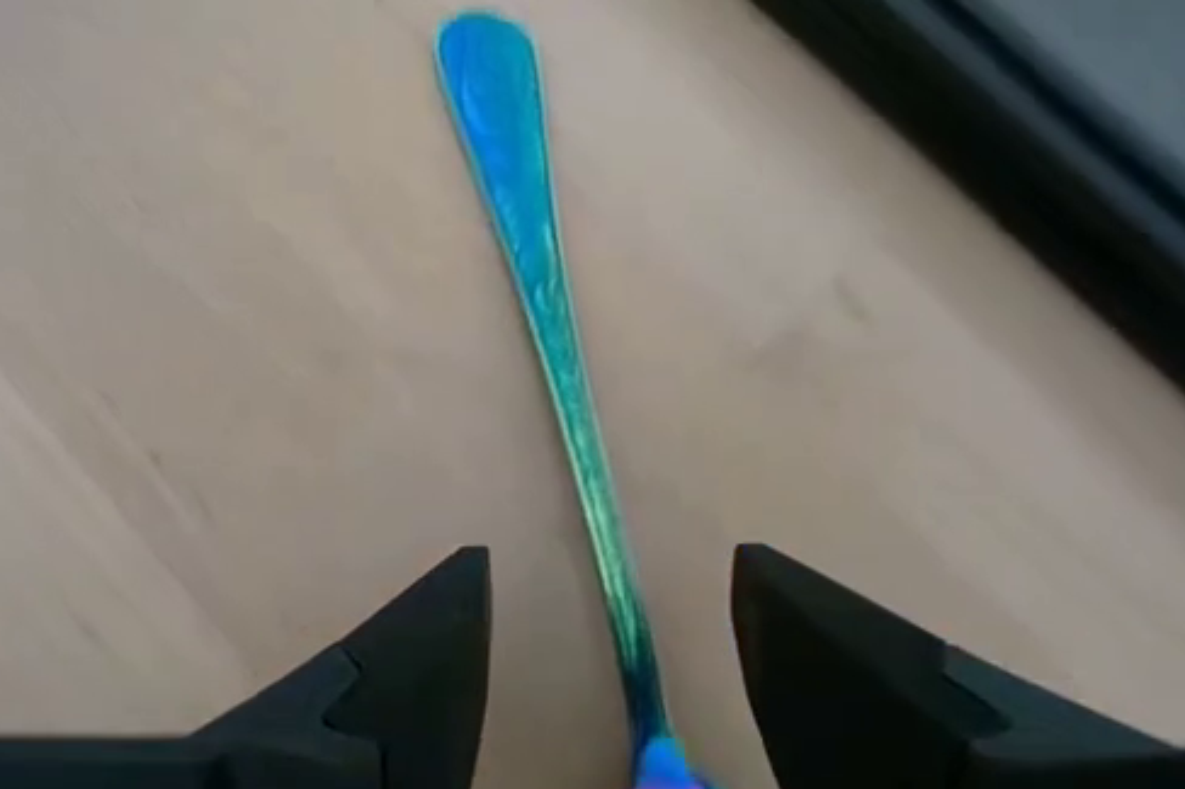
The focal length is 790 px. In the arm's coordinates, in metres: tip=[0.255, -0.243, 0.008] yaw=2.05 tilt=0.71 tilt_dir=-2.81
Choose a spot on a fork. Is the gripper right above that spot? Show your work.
Fork: at (567, 387)
Spot straight below the gripper: (602, 578)
Gap right in the image ≈ -0.005 m
Gap up in the image ≈ 0.029 m
Image right, in the arm's axes = (cos(yaw), sin(yaw)) = (cos(2.05), sin(2.05)) = (-0.461, 0.887)
Image up, in the arm's axes = (-sin(yaw), cos(yaw)) = (-0.887, -0.461)
Move = gap right * image right + gap up * image up = -0.005 * (-0.461, 0.887) + 0.029 * (-0.887, -0.461) = (-0.023, -0.018) m
Target = tip + move = (0.255, -0.243) + (-0.023, -0.018) = (0.232, -0.261) m
Length of the move = sqrt((-0.023)^2 + (-0.018)^2) = 0.029 m
Lined up (within 0.02 m)? 0.029 >= 0.02, so no
